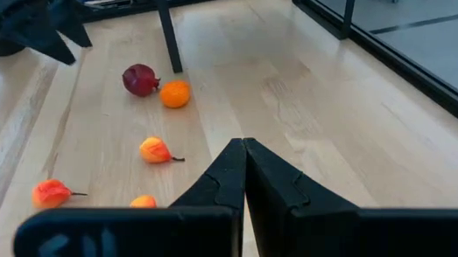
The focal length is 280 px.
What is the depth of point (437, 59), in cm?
186.6
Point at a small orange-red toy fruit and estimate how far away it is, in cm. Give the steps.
Location: (145, 201)
Edges: (132, 201), (155, 201)
Size in pixels = 155 − 132 = 23 px
Physical size ≈ 2.1 cm
Distance from the camera = focal length × physical size ÷ size in pixels = 280 × 2.1 ÷ 23 = 25.6 cm
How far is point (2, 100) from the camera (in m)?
0.46
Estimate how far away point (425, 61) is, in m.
1.86
